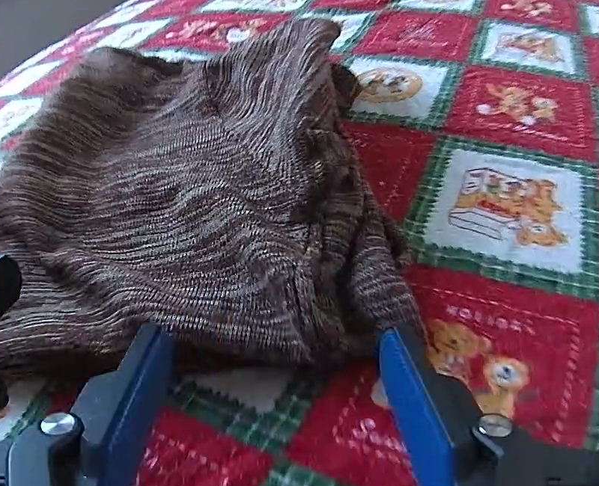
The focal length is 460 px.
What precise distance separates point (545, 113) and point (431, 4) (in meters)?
0.21

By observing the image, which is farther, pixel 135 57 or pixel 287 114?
pixel 135 57

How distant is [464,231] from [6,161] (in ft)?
0.78

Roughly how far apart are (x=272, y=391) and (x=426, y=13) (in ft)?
1.21

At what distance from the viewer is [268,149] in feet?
0.66

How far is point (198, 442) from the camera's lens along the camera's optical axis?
0.15m

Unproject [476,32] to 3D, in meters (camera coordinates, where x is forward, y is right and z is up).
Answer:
(0.338, 0.152, 0.174)

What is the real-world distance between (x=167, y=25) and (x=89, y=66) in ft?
0.82

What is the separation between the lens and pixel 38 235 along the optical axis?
18.9 cm

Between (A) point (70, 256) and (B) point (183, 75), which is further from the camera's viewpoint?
(B) point (183, 75)

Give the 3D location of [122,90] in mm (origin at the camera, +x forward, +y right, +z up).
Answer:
(278, -117, 101)

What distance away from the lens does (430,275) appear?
181 millimetres

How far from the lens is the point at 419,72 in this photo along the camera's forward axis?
305mm

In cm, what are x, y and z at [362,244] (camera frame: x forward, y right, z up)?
(17.4, 2.4, -0.1)

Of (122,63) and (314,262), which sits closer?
(314,262)

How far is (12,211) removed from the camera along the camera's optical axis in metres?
0.19

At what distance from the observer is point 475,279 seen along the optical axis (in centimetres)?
17.6

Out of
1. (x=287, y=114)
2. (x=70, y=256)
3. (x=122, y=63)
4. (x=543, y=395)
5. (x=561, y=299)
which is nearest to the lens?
(x=543, y=395)

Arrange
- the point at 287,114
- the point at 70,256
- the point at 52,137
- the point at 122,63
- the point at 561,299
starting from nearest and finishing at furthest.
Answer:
the point at 561,299
the point at 70,256
the point at 287,114
the point at 52,137
the point at 122,63

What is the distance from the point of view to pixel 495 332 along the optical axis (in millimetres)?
157

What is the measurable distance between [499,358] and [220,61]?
0.23 metres

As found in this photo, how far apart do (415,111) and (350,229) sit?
5.05 inches

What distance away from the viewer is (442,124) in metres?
0.26
